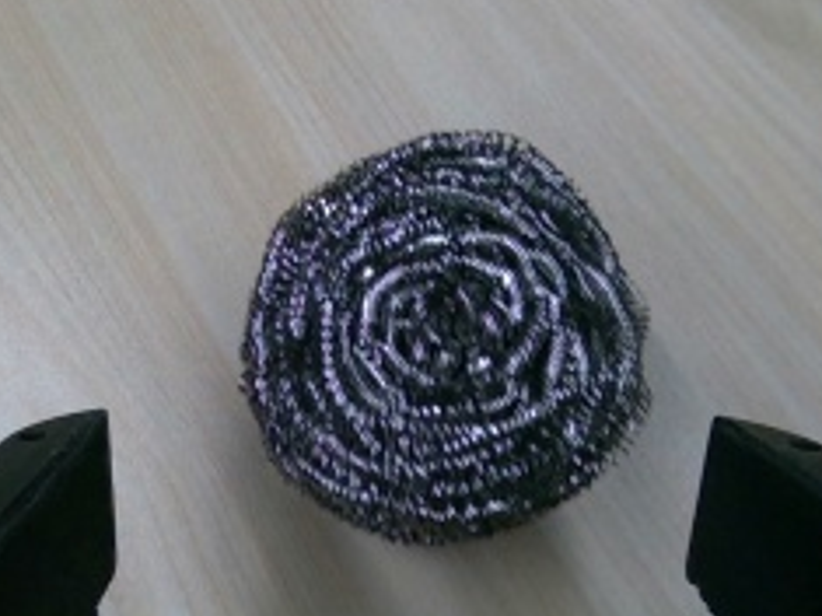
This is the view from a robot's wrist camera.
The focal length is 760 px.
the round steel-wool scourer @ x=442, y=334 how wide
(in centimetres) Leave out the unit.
5.4
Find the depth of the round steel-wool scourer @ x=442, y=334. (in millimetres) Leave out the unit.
101
